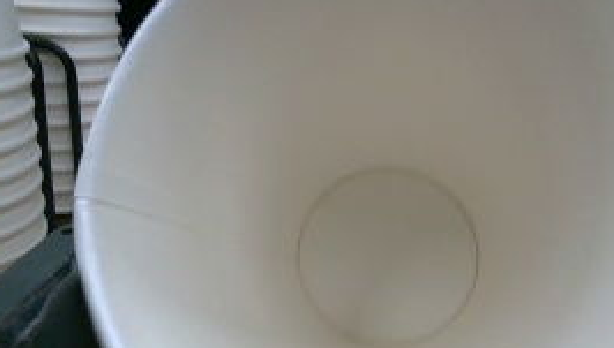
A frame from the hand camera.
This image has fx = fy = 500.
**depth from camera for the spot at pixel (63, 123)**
Looks like 311 millimetres.

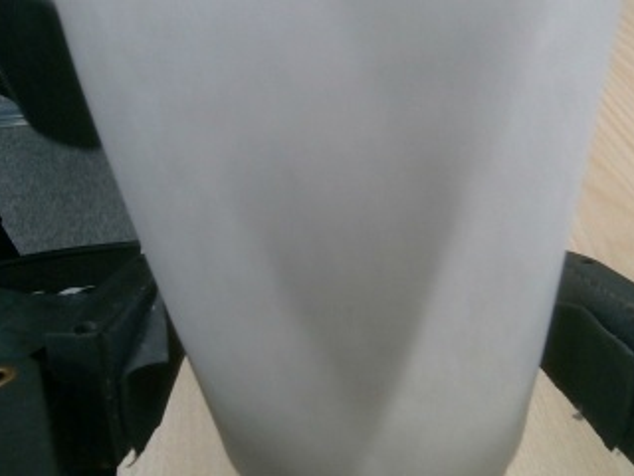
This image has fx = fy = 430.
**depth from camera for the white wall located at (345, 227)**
Looks like 49 millimetres.

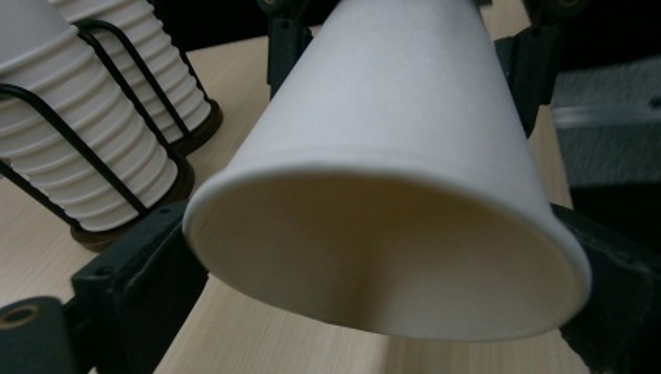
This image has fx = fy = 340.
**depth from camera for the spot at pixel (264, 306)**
Looks like 187 millimetres.

